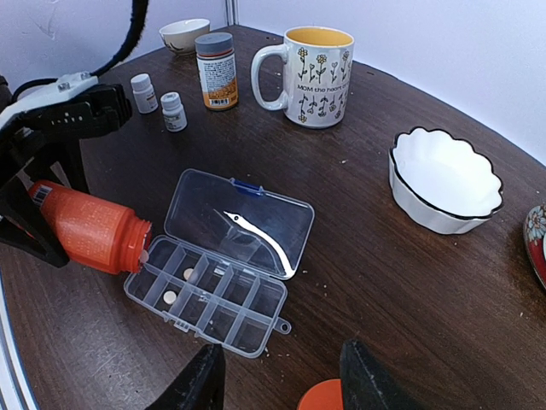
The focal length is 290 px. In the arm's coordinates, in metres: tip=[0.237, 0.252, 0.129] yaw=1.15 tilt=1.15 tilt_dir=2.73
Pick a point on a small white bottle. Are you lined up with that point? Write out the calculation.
Small white bottle: pixel (141, 83)
Going straight down, the gripper lands at: (283, 388)
Error right in the picture ≈ -0.207 m
Error up in the picture ≈ 0.365 m
Picture right, in the arm's axes = (cos(yaw), sin(yaw)) = (cos(1.15), sin(1.15)) = (0.408, 0.913)
Picture up, in the arm's axes = (-sin(yaw), cos(yaw)) = (-0.913, 0.408)
Move = error right × picture right + error up × picture up = -0.207 × (0.408, 0.913) + 0.365 × (-0.913, 0.408) = (-0.418, -0.040) m
Goal = tip + move = (0.237, 0.252) + (-0.418, -0.040) = (-0.181, 0.212) m
Length of the move = √((-0.418)² + (-0.040)²) = 0.420 m
Lined up (within 0.02 m)? 0.420 ≥ 0.02, so no
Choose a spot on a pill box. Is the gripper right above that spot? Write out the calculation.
Pill box: pixel (241, 234)
Going straight down, the gripper lands at: (283, 388)
Error right in the picture ≈ -0.038 m
Error up in the picture ≈ 0.137 m
Picture right, in the arm's axes = (cos(yaw), sin(yaw)) = (cos(1.15), sin(1.15)) = (0.408, 0.913)
Picture up, in the arm's axes = (-sin(yaw), cos(yaw)) = (-0.913, 0.408)
Move = error right × picture right + error up × picture up = -0.038 × (0.408, 0.913) + 0.137 × (-0.913, 0.408) = (-0.141, 0.021) m
Goal = tip + move = (0.237, 0.252) + (-0.141, 0.021) = (0.096, 0.273) m
Length of the move = √((-0.141)² + 0.021²) = 0.143 m
Lined up (within 0.02 m)? 0.143 ≥ 0.02, so no
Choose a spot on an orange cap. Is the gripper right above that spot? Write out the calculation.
Orange cap: pixel (325, 396)
Going straight down, the gripper lands at: (283, 388)
Error right in the picture ≈ 0.030 m
Error up in the picture ≈ -0.008 m
Picture right, in the arm's axes = (cos(yaw), sin(yaw)) = (cos(1.15), sin(1.15)) = (0.408, 0.913)
Picture up, in the arm's axes = (-sin(yaw), cos(yaw)) = (-0.913, 0.408)
Move = error right × picture right + error up × picture up = 0.030 × (0.408, 0.913) + (-0.008) × (-0.913, 0.408) = (0.020, 0.024) m
Goal = tip + move = (0.237, 0.252) + (0.020, 0.024) = (0.257, 0.276) m
Length of the move = √(0.020² + 0.024²) = 0.031 m
Lined up (within 0.02 m)? 0.031 ≥ 0.02, so no
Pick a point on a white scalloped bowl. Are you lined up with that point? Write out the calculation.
White scalloped bowl: pixel (444, 184)
Going straight down, the gripper lands at: (283, 388)
Error right in the picture ≈ 0.194 m
Error up in the picture ≈ 0.198 m
Picture right, in the arm's axes = (cos(yaw), sin(yaw)) = (cos(1.15), sin(1.15)) = (0.408, 0.913)
Picture up, in the arm's axes = (-sin(yaw), cos(yaw)) = (-0.913, 0.408)
Move = error right × picture right + error up × picture up = 0.194 × (0.408, 0.913) + 0.198 × (-0.913, 0.408) = (-0.102, 0.258) m
Goal = tip + move = (0.237, 0.252) + (-0.102, 0.258) = (0.135, 0.510) m
Length of the move = √((-0.102)² + 0.258²) = 0.277 m
Lined up (within 0.02 m)? 0.277 ≥ 0.02, so no
